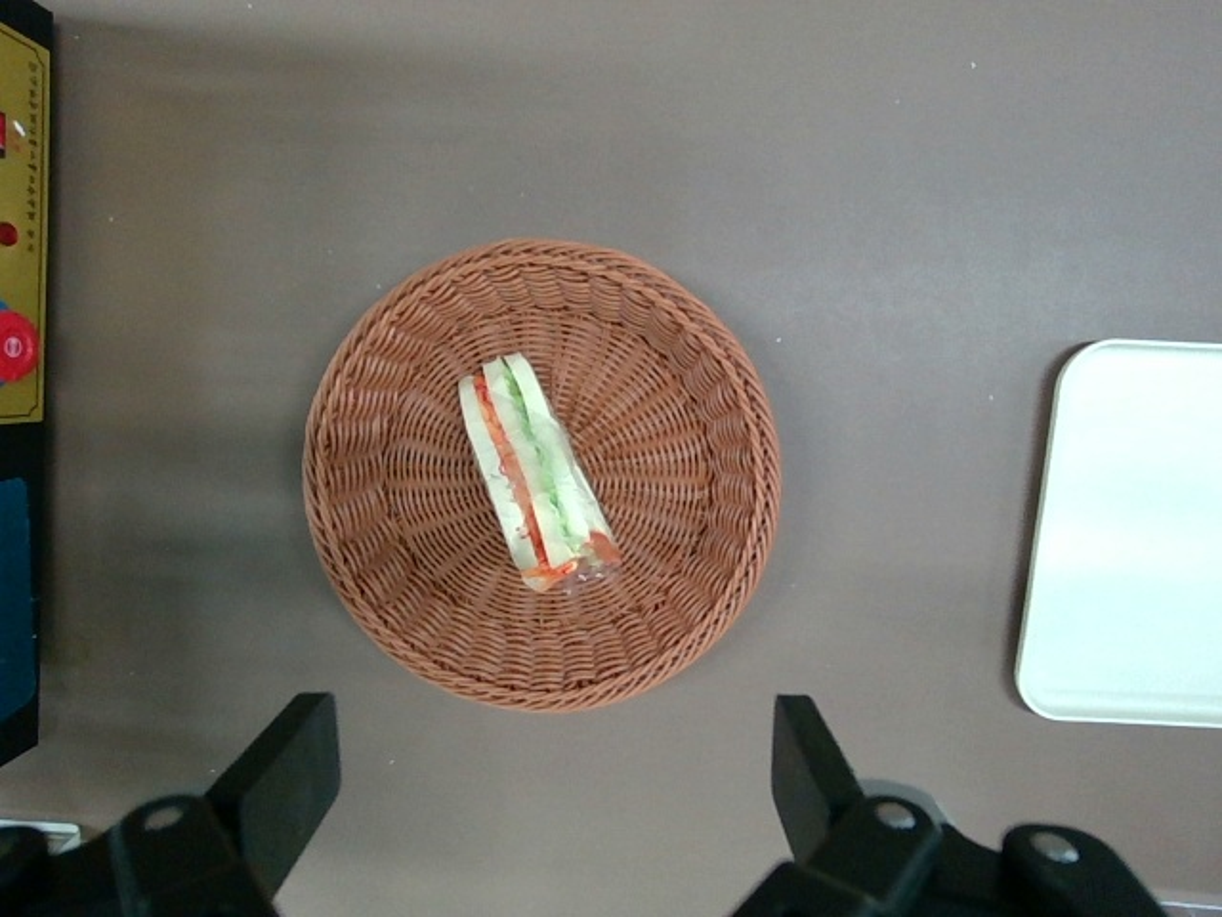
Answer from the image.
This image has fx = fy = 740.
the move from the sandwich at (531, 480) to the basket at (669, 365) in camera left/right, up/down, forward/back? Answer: right by 80 millimeters, then up by 73 millimeters, then forward by 71 millimeters
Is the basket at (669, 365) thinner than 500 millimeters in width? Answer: yes
